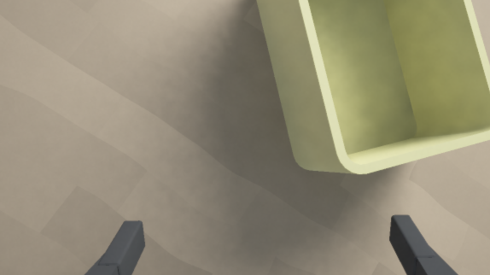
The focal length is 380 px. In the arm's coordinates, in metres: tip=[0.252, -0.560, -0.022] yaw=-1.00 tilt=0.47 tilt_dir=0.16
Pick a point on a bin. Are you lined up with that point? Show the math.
Bin: pixel (373, 35)
Going straight down, the gripper lands at: (253, 217)
Error right in the picture ≈ 0.072 m
Error up in the picture ≈ 0.101 m
Picture right, in the arm's axes = (cos(yaw), sin(yaw)) = (cos(-1.00), sin(-1.00)) = (0.540, -0.841)
Picture up, in the arm's axes = (-sin(yaw), cos(yaw)) = (0.841, 0.540)
Move = error right × picture right + error up × picture up = 0.072 × (0.540, -0.841) + 0.101 × (0.841, 0.540) = (0.124, -0.006) m
New position = tip + move = (0.252, -0.560) + (0.124, -0.006) = (0.376, -0.566) m
Distance to move = √(0.124² + (-0.006)²) = 0.124 m
Lined up (within 0.02 m)? 0.124 ≥ 0.02, so no
